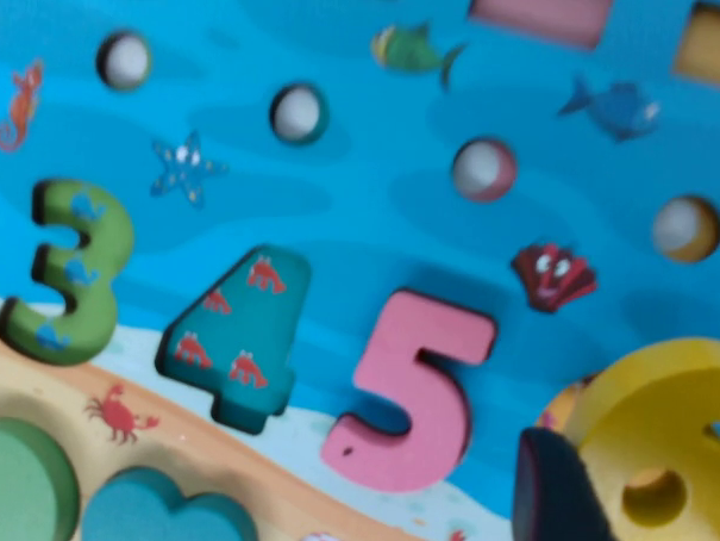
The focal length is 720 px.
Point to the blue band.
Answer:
(344, 191)

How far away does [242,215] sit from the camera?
0.157 metres

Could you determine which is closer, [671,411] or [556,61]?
[671,411]

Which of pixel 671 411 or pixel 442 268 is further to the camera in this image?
pixel 442 268

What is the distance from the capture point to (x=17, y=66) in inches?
6.46

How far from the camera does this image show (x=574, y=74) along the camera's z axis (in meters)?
0.147

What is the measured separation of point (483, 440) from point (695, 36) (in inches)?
3.59

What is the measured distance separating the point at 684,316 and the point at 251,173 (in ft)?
0.309

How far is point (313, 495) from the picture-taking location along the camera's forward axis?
15.6 cm

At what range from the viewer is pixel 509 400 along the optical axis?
0.150 metres

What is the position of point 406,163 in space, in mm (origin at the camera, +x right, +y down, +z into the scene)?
(10, -22, 152)

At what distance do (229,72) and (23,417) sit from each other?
0.302 ft

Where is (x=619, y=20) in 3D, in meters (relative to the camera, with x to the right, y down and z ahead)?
(0.051, -0.050, 0.145)

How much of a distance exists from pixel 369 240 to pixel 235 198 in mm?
31

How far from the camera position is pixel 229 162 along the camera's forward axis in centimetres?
15.7

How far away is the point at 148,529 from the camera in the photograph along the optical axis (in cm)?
15.6

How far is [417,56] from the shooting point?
0.494 ft
